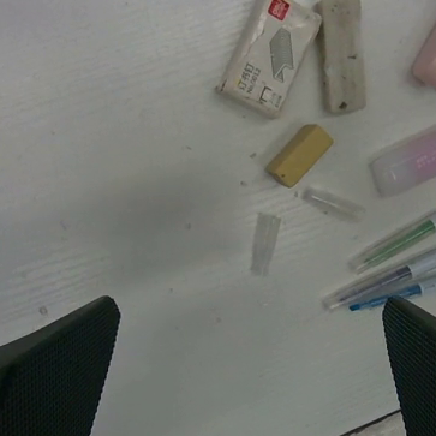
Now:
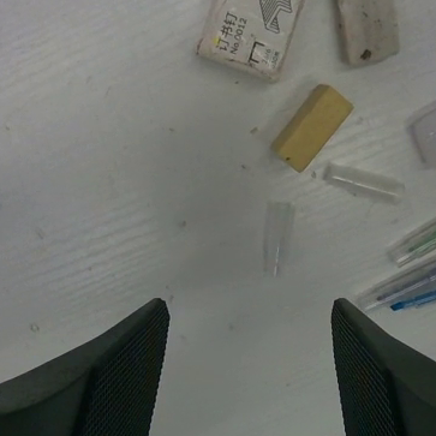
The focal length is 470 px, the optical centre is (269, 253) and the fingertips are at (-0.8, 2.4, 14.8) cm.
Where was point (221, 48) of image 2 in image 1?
[240, 88]
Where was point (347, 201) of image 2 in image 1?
[320, 218]
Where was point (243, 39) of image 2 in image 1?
[256, 83]
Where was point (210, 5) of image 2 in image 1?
[231, 57]
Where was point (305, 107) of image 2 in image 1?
[296, 139]
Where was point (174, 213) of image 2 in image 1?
[182, 216]
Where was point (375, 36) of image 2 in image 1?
[350, 93]
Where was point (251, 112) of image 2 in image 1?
[252, 140]
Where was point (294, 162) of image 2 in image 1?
[287, 179]
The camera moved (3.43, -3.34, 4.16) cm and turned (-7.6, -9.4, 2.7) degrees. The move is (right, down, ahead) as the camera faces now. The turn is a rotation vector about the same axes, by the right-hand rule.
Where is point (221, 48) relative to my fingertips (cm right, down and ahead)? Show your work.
Match in image 1: (240, 88)
Lens distortion: small
With the camera's turn undone = (240, 88) rotated by (7.6, 9.4, -2.7) degrees = (308, 13)
Shift in x = 308 - 221 = 87 px
Pixels from centre = 308 - 269 = 39 px
Depth = (focal length * move right - pixels from centre * move ahead) / shift = (470 * 3.43 - 39 * 4.16) / 87 = (1612.1 - 162.24) / 87 = 1449.86 / 87 = 16.7 cm
Right of the camera = (x - centre x) * depth / focal length = (221 - 269) * 16.7 / 470 = -1.7 cm
Down from the camera = (y - centre y) * depth / focal length = (48 - 253) * 16.7 / 470 = -7.3 cm
From the fingertips = (right, down, depth) - fingertips = (-1.7, -7.3, 16.7) - (-0.8, 2.4, 14.8) = (-0.9, -9.7, 1.9) cm
Would the fingertips close on that exact spot? no
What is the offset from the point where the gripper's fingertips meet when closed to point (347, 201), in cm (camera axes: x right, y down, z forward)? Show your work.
Match in image 1: (320, 218)
Lens distortion: small
With the camera's turn undone = (320, 218) rotated by (7.6, 9.4, -2.7) degrees = (399, 148)
Shift in y = 148 - 201 = -53 px
Pixels from centre = 148 - 253 = -105 px
Depth = (focal length * move down - pixels from centre * move ahead) / shift = (470 * (-3.34) - (-105) * 4.16) / (-53) = (-1569.8 - (-436.8)) / (-53) = -1133 / (-53) = 21.4 cm
Right of the camera = (x - centre x) * depth / focal length = (347 - 269) * 21.4 / 470 = 3.6 cm
Down from the camera = (y - centre y) * depth / focal length = (201 - 253) * 21.4 / 470 = -2.4 cm
From the fingertips = (right, down, depth) - fingertips = (3.6, -2.4, 21.4) - (-0.8, 2.4, 14.8) = (4.4, -4.8, 6.6) cm
Would the fingertips close on that exact spot? no
